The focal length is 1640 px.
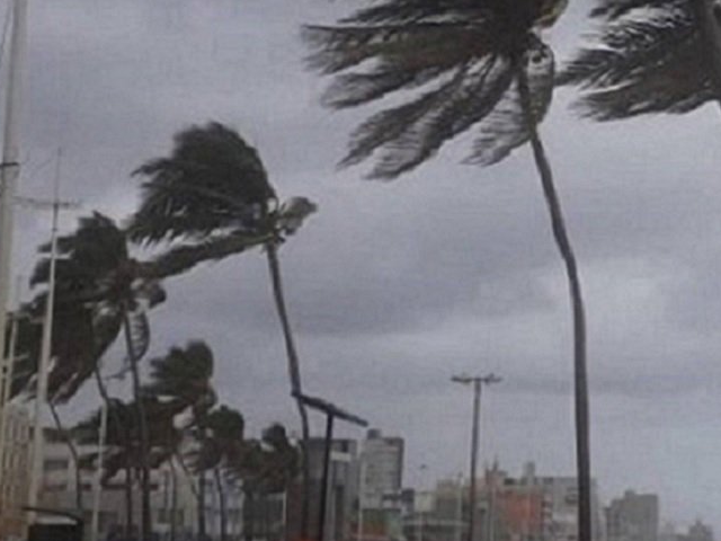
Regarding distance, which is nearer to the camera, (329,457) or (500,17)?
(329,457)

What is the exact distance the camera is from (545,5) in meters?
25.2

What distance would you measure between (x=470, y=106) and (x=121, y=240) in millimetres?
28432

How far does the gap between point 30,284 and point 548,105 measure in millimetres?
33232

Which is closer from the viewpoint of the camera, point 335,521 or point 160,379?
point 335,521

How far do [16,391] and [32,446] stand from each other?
61.3 ft

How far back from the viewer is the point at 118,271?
2117 inches

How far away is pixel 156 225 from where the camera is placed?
38814 mm

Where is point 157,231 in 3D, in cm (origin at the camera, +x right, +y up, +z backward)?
(-482, 92, -3878)

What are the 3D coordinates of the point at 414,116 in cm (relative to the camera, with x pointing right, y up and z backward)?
(86, 249, -2677)

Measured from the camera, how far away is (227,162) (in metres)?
38.8

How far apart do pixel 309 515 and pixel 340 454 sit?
14.3 metres

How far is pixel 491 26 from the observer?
25793mm

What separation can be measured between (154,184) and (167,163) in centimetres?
59

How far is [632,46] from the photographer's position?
756 inches

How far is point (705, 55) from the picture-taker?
16294mm

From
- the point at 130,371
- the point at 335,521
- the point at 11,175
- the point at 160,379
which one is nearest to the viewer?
the point at 11,175

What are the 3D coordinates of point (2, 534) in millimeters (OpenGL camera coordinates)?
(-9212, -6803, -41675)

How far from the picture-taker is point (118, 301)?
5405cm

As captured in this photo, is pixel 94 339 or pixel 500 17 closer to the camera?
pixel 500 17

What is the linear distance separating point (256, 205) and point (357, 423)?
814 inches

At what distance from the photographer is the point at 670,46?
1874 cm

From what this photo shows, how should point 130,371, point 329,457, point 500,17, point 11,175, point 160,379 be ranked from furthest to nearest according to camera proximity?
point 160,379
point 130,371
point 500,17
point 11,175
point 329,457
